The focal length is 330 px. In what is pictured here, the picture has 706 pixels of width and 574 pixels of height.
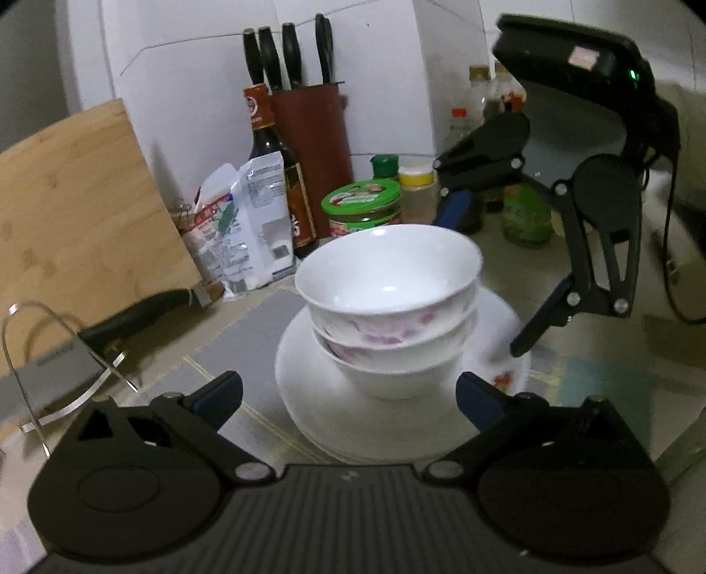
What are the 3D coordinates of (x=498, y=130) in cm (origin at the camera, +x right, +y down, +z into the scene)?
(10.2, -11.3, 18.8)

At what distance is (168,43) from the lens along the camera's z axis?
0.294 metres

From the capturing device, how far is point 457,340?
175mm

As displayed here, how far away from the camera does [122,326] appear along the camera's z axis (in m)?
0.262

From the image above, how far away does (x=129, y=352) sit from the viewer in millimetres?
340

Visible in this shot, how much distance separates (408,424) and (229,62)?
515 mm

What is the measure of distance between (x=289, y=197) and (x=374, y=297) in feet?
0.731

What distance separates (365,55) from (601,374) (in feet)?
1.579

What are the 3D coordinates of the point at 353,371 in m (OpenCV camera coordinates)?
(0.002, 0.042, 0.181)

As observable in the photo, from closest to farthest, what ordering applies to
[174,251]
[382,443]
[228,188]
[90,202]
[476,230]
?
[382,443] → [90,202] → [174,251] → [228,188] → [476,230]

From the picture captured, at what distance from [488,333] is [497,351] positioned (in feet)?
0.061

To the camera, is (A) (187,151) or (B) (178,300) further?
(A) (187,151)

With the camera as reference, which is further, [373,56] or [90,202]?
[373,56]

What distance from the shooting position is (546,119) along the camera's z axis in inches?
6.13

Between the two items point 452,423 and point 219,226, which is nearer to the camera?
point 452,423

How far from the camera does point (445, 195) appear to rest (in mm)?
225

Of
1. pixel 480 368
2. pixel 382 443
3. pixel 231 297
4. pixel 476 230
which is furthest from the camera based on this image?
pixel 476 230

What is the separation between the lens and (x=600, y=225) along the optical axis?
0.423 feet

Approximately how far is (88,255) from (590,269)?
15.78 inches

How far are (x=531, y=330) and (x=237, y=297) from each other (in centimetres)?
33.5

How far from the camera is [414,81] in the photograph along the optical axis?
0.369 metres

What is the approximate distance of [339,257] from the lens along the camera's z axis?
0.231 metres

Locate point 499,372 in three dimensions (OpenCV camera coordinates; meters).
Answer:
(0.103, 0.053, 0.206)
